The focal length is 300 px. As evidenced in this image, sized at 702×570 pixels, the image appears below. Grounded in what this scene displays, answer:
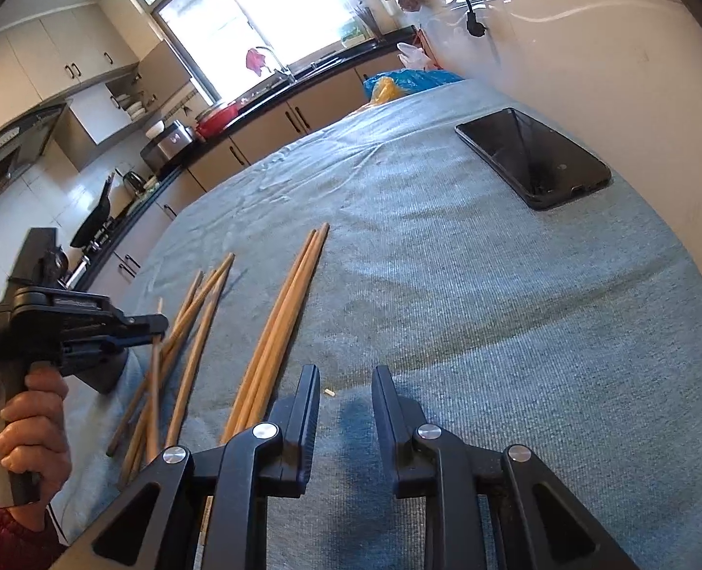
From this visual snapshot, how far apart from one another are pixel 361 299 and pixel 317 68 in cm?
171.1

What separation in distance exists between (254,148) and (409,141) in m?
1.38

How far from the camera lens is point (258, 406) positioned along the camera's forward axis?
148mm

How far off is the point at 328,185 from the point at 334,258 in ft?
0.42

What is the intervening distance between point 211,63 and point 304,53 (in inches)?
27.05

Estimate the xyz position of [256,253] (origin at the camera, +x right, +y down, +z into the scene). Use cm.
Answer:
(-9.2, -3.1, 28.1)

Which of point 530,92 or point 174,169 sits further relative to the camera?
point 174,169

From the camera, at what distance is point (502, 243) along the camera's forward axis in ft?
0.51

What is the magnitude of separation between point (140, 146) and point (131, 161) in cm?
18.0

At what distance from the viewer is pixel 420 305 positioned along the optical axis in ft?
0.51

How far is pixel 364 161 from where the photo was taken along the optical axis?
0.31 metres

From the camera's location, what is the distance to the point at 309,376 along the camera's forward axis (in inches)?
4.21

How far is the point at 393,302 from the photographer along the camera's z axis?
16.5cm

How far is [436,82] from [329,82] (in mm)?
718

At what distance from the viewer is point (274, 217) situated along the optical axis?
31.8 cm

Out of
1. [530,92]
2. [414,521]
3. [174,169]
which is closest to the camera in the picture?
[414,521]

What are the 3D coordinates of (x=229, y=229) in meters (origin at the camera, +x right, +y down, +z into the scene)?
(-0.159, -0.074, 0.365)

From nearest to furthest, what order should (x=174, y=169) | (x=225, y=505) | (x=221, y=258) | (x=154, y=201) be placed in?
(x=225, y=505), (x=221, y=258), (x=154, y=201), (x=174, y=169)

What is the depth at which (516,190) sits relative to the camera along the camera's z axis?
177mm

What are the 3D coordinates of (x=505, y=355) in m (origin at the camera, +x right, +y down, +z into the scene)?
(0.068, 0.030, 0.115)

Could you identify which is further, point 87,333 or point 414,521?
point 87,333

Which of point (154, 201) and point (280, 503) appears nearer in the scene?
point (280, 503)

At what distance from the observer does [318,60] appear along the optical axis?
1.50 meters
